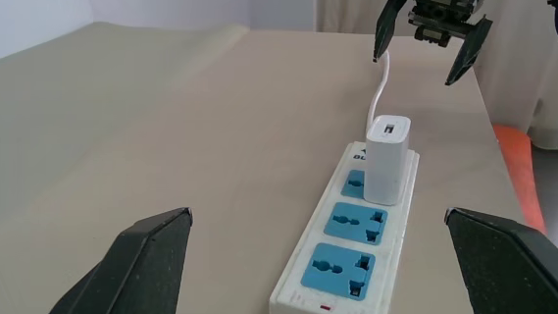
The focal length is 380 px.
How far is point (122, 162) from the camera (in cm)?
36.2
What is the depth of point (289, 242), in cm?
27.2
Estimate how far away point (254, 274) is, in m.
0.249
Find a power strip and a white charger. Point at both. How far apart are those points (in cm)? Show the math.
Power strip: pixel (332, 293), depth: about 19.5 cm
White charger: pixel (389, 131), depth: about 24.0 cm
Gap across the image: about 10.0 cm
Depth gap = 24.0 - 19.5 = 4.5 cm
Total distance = sqrt(gap across the image^2 + depth gap^2) = sqrt(10.0^2 + 4.5^2) = 11.0 cm
